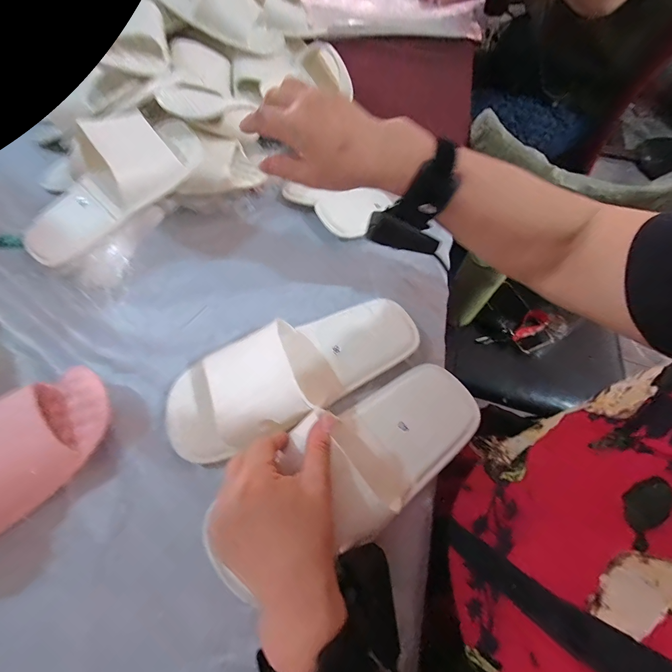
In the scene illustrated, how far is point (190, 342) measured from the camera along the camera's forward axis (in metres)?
0.377

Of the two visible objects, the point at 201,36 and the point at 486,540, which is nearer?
the point at 486,540

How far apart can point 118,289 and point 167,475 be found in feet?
0.786

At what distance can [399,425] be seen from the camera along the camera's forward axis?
31.8 centimetres

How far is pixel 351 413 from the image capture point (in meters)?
0.327

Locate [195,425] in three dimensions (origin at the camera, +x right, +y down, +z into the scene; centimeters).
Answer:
(-13.9, 8.9, 31.5)

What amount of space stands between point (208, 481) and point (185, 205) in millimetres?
384

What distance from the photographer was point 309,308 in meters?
0.406

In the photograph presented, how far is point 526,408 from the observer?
641mm

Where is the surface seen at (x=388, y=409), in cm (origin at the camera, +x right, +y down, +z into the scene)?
(5.3, 7.5, 32.5)

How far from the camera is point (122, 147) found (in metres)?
0.374

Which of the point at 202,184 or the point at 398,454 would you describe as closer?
the point at 398,454

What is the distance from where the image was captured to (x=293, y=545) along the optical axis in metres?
0.205

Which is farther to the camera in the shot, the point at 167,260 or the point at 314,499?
the point at 167,260

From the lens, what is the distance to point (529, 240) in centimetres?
27.3

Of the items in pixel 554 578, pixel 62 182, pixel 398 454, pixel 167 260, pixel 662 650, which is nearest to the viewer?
pixel 662 650

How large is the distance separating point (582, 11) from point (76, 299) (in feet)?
3.309

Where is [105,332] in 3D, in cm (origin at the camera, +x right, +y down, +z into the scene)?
(-27.2, -0.4, 37.5)

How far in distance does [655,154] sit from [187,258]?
2.268 m

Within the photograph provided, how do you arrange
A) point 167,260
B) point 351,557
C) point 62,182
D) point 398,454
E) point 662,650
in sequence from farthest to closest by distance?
point 62,182, point 167,260, point 398,454, point 351,557, point 662,650

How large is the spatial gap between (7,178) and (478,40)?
1.050 metres

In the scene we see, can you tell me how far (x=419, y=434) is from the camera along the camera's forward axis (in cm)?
31.7

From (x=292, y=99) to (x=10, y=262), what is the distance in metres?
0.436
